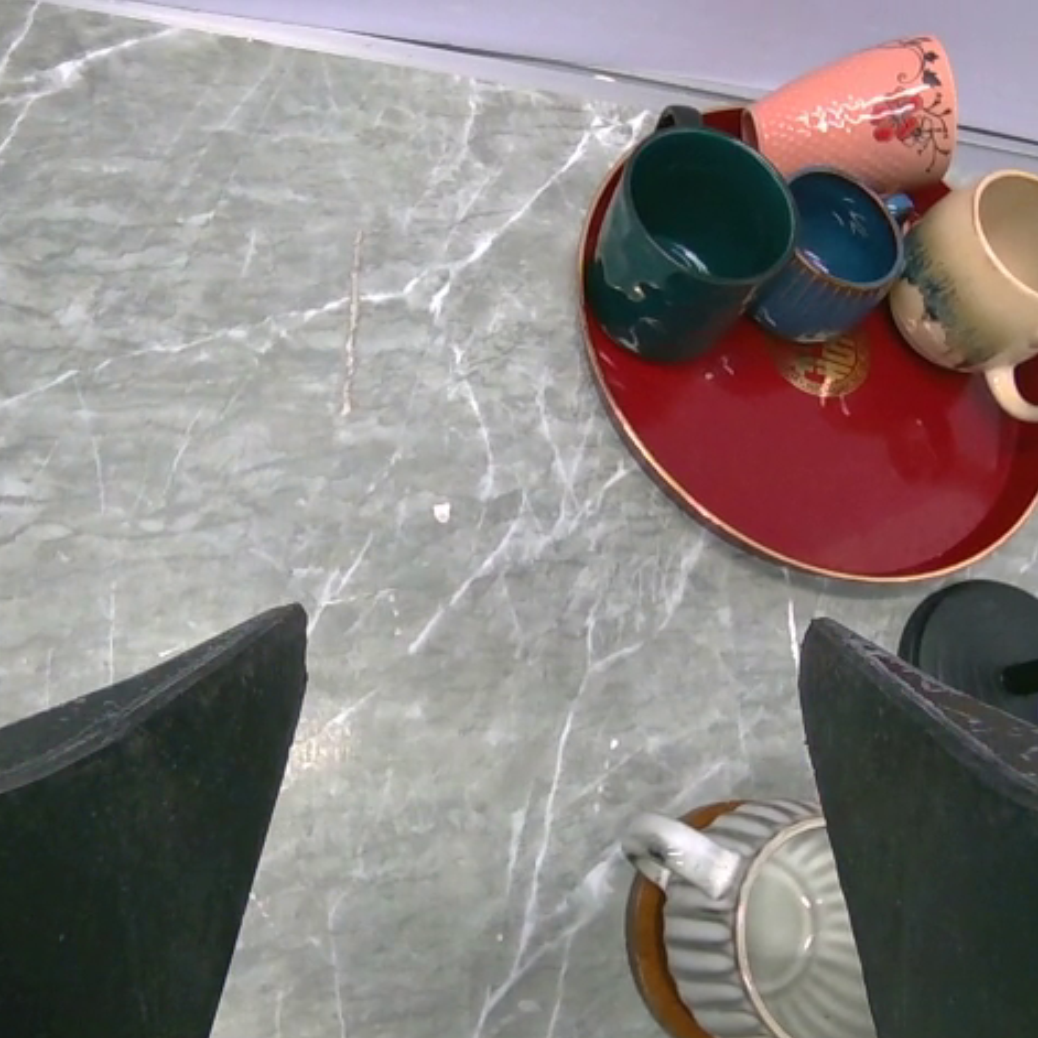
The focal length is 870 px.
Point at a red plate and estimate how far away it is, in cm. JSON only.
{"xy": [849, 459], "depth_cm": 48.2}
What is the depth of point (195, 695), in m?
0.108
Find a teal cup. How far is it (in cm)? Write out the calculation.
Position in the image: (699, 228)
Edges: (611, 338), (752, 149)
Size in pixels = √((752 - 611)² + (338 - 149)²) = 236 px
True size ≈ 11.4 cm
Distance = focal length × true size / size in pixels = 870 × 11.4 / 236 = 42.0 cm
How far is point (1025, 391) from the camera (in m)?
0.504
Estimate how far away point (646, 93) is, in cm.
54.7
